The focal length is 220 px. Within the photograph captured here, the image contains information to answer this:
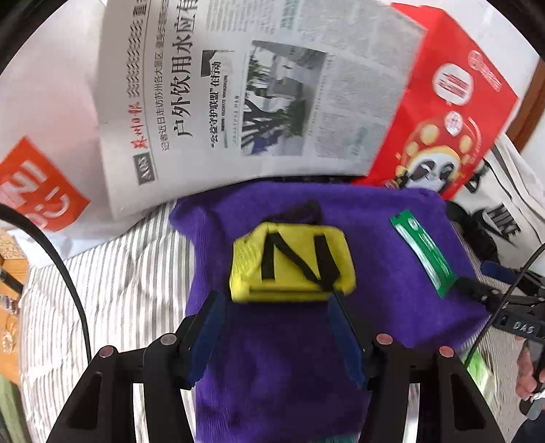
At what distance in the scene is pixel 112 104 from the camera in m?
0.10

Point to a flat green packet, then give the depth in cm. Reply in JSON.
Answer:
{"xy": [422, 257], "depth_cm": 23.8}

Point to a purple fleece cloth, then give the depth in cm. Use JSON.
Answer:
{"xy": [280, 368], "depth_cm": 14.6}

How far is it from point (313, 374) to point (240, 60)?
0.818ft

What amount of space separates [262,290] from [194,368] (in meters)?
0.10

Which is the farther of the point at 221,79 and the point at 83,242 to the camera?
the point at 83,242

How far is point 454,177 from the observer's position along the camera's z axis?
268mm

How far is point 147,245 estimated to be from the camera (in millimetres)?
200

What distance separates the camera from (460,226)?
0.31 meters

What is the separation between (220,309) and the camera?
0.346 ft

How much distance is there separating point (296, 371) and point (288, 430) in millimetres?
53

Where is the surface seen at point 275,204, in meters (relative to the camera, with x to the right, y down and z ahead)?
(0.003, -0.016, 0.219)

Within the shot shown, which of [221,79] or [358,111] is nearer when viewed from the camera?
[221,79]

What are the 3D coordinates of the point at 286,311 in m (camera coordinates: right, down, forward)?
(0.011, 0.075, 0.176)

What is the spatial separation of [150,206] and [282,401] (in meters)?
0.17

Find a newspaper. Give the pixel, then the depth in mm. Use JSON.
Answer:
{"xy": [243, 88], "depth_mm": 153}

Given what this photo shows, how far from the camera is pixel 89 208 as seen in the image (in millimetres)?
134

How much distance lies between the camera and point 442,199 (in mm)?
268

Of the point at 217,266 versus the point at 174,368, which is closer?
the point at 174,368

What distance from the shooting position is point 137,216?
0.20 metres
